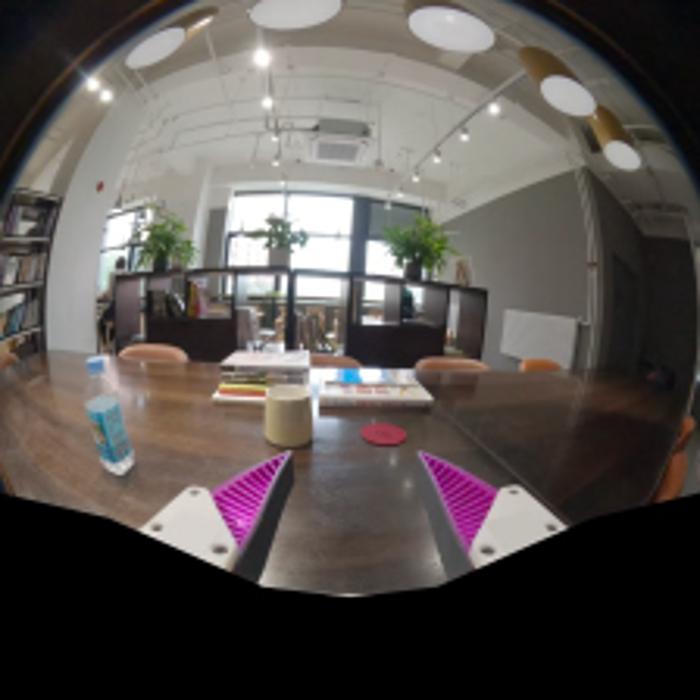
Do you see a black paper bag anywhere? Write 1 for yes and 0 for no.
0
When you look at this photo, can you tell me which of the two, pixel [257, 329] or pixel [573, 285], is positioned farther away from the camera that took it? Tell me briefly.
That's pixel [573, 285].
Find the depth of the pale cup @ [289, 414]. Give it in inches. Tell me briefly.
Estimated at 17.0 inches.
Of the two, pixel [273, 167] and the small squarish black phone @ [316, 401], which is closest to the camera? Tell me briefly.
No small squarish black phone in view, so I can't say.
